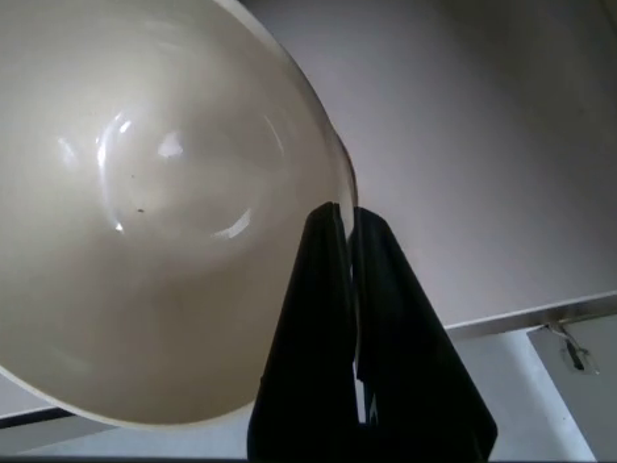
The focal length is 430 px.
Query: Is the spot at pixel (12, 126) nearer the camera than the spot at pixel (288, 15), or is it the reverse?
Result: The spot at pixel (12, 126).
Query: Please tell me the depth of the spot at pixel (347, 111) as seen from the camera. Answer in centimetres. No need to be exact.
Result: 21 centimetres.
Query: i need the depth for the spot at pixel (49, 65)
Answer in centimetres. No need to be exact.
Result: 16 centimetres.
